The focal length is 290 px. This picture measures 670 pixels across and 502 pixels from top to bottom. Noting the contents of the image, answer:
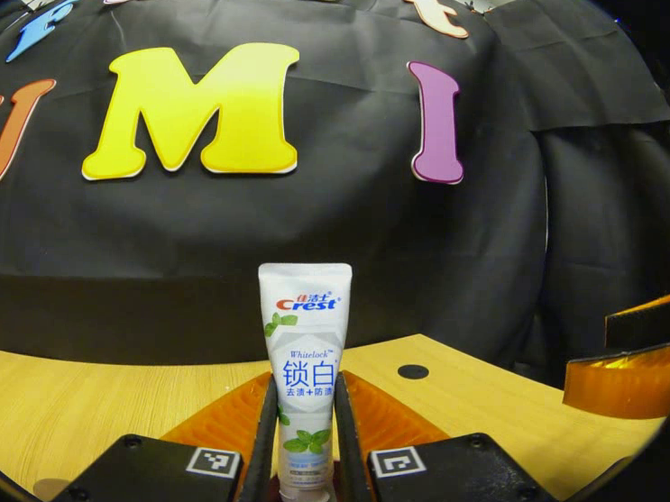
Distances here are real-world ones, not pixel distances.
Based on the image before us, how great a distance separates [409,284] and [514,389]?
34.2 cm

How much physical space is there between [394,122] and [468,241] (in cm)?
36.7

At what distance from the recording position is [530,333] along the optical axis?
0.787 meters

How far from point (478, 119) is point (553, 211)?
1.336ft

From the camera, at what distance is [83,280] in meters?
0.348

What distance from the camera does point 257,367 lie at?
0.500 metres

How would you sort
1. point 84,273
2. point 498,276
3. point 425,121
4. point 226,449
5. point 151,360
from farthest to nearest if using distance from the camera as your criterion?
point 498,276, point 425,121, point 151,360, point 84,273, point 226,449

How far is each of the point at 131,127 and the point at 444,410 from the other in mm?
719

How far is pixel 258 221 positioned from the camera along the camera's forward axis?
1.514 feet

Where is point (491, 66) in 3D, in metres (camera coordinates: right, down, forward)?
(0.523, -0.675, 0.643)

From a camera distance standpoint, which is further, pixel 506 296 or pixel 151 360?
pixel 506 296

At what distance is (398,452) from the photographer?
6.3 cm

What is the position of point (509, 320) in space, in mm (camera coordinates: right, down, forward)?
(550, 240, 766)

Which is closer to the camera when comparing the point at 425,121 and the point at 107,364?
the point at 107,364

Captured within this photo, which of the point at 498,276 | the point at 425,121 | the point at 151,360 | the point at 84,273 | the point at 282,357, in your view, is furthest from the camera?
the point at 498,276

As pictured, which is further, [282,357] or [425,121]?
[425,121]

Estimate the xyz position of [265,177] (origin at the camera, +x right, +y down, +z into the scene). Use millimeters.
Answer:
(-113, -140, 456)

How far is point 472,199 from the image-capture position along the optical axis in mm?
651

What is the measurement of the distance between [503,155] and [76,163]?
3.275 ft

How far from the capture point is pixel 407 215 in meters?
0.583

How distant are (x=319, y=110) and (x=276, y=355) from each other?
495 millimetres

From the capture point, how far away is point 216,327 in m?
0.471

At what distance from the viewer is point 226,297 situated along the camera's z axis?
0.468m
